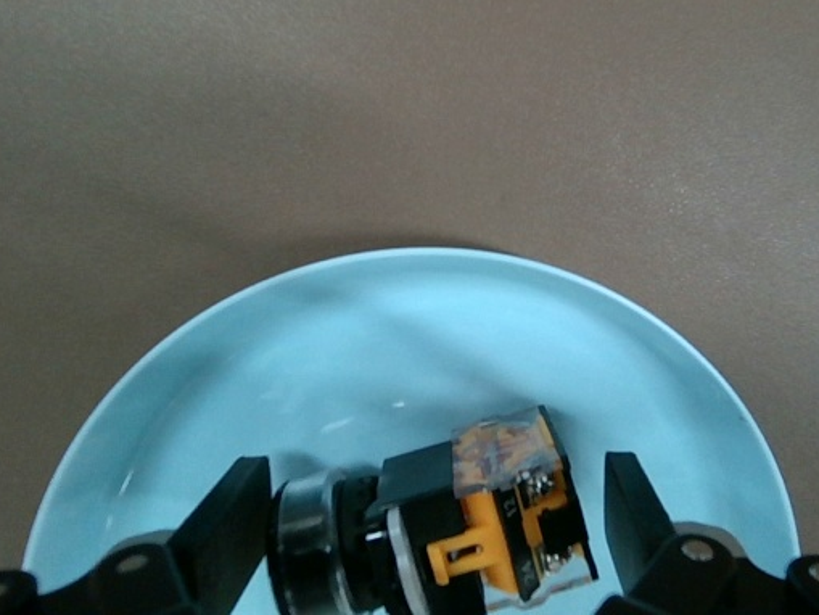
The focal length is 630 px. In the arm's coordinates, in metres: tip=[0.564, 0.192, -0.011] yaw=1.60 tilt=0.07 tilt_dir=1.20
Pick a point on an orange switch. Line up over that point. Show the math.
Orange switch: pixel (443, 528)
Spot straight below the gripper: (440, 471)
Offset right in the picture ≈ 0.000 m
Offset up in the picture ≈ 0.005 m (as if seen from straight overhead; perspective puts the point's pixel below the landing spot)
Picture right, in the arm's axes = (cos(yaw), sin(yaw)) = (cos(1.60), sin(1.60)) = (-0.029, 1.000)
Picture up, in the arm's axes = (-sin(yaw), cos(yaw)) = (-1.000, -0.029)
Move = offset right · picture right + offset up · picture up = 0.000 · (-0.029, 1.000) + 0.005 · (-1.000, -0.029) = (-0.005, 0.000) m
Goal = tip + move = (0.564, 0.192) + (-0.005, 0.000) = (0.559, 0.192) m
Length of the move = √((-0.005)² + 0.000²) = 0.005 m
Lined up to begin with (within 0.02 m)? 0.005 < 0.02, so yes
